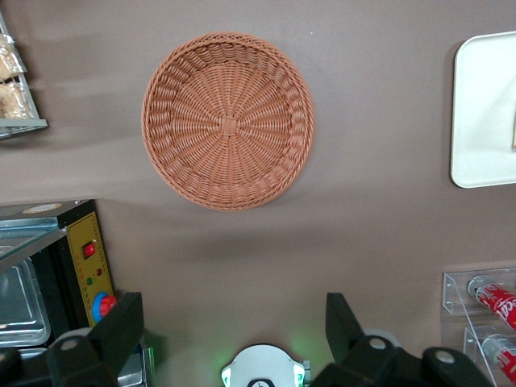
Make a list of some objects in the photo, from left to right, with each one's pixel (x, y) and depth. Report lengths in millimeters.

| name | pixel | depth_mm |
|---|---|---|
| gray metal rack | [9, 128] | 544 |
| metal baking tray | [24, 321] | 552 |
| black toaster oven | [55, 279] | 505 |
| round wicker basket | [227, 118] | 559 |
| red soda can | [482, 288] | 615 |
| white plastic tray | [483, 154] | 581 |

